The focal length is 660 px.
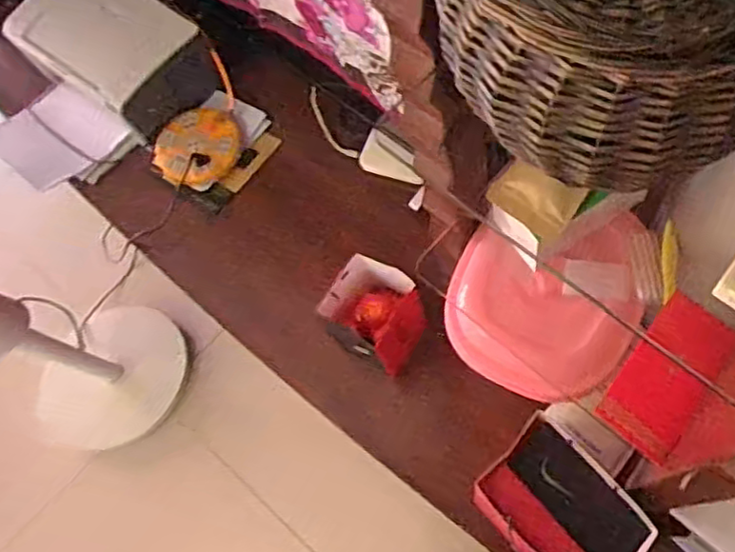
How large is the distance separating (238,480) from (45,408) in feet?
1.425

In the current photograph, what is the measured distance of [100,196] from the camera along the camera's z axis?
1.338 metres

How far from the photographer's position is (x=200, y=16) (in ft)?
3.949

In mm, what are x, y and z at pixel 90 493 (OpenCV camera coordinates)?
(-518, 412, 1514)

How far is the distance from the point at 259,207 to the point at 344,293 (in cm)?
38.2

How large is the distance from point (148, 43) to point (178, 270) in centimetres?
39.9

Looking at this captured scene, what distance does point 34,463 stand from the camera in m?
1.440

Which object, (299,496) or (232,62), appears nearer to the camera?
(232,62)

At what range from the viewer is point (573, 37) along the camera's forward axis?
1.169 feet

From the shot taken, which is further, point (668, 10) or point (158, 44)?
point (158, 44)

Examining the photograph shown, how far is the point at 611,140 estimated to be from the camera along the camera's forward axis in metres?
0.384

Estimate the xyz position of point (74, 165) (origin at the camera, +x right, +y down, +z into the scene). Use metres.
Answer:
(-0.489, -0.202, 1.251)

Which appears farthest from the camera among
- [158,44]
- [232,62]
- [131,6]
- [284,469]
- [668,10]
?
[284,469]

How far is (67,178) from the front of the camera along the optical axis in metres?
1.281

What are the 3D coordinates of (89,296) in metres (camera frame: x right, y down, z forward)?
(-0.572, 0.029, 1.590)

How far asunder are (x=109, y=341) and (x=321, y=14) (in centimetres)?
84.0

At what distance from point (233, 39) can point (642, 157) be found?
1.020m

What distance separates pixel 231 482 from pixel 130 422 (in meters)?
0.270

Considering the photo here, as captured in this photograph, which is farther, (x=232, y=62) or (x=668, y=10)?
(x=232, y=62)

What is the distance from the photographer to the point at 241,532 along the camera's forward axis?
1.672 metres

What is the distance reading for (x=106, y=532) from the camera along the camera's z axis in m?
1.549

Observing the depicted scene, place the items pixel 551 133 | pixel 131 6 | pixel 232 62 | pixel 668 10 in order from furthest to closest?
pixel 232 62
pixel 131 6
pixel 551 133
pixel 668 10

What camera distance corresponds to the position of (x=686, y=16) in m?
0.350
